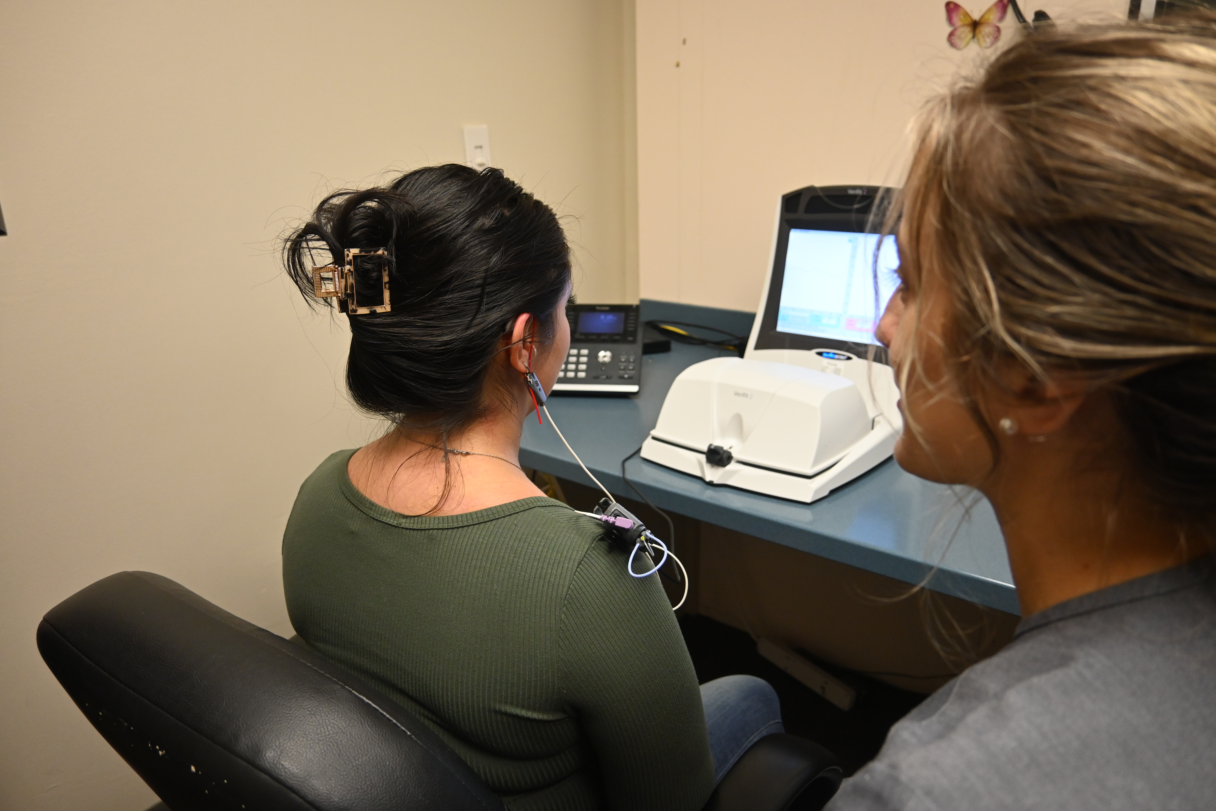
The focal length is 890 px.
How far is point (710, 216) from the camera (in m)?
1.630
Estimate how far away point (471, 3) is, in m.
1.454
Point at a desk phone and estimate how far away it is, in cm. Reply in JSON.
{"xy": [602, 350], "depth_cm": 139.6}
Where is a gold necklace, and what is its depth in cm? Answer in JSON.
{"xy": [481, 454], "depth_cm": 80.8}
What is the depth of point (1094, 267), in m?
0.475
